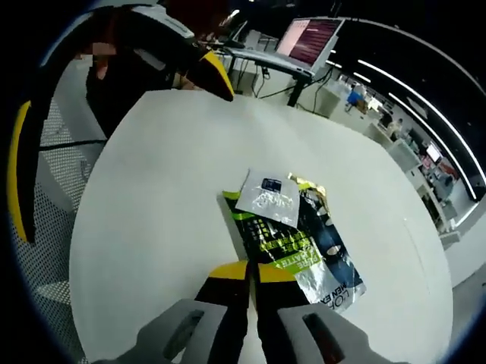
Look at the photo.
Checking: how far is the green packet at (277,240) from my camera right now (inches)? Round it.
~5 inches

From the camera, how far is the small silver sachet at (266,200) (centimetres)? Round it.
~16 centimetres

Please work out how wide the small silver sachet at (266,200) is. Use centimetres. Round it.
~6 centimetres

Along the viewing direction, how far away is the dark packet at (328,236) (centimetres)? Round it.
~16 centimetres

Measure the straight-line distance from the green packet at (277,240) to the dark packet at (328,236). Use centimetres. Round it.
~6 centimetres

